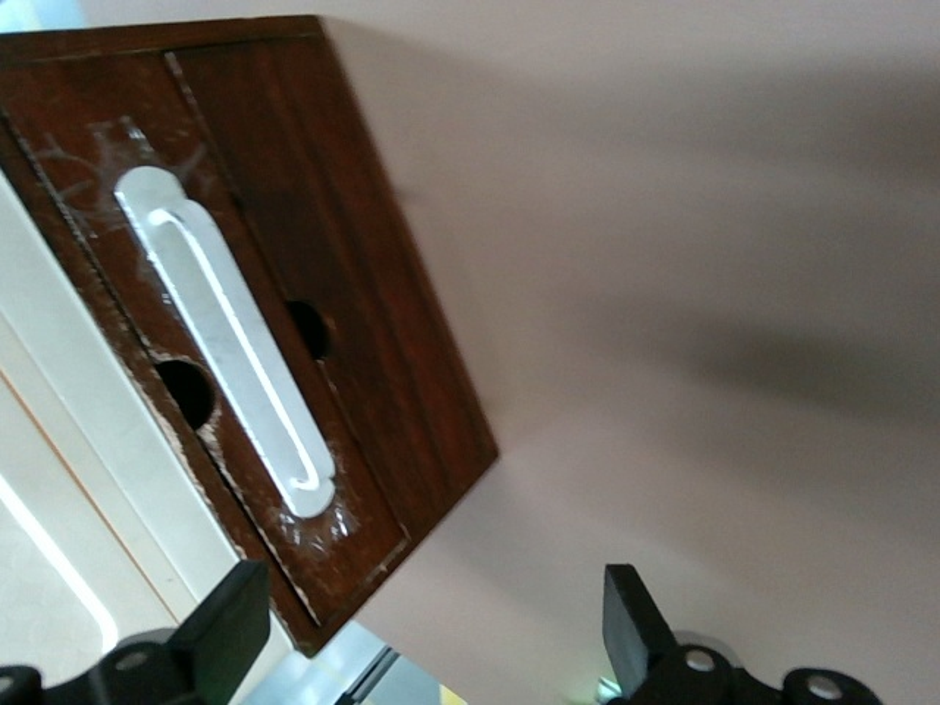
Check whether the width of the long white bar handle seen at <221, 338> is under 2cm.
[A] No [B] Yes
[A] No
How far into the scene is the long white bar handle seen at <221, 338>, counting from the camera?
[A] 19.5cm [B] 29.9cm [C] 12.7cm [D] 45.7cm
[B] 29.9cm
Measure the long white bar handle seen at <221, 338> for me, longest side.
[A] 21.5cm [B] 7.7cm [C] 12.8cm
[A] 21.5cm
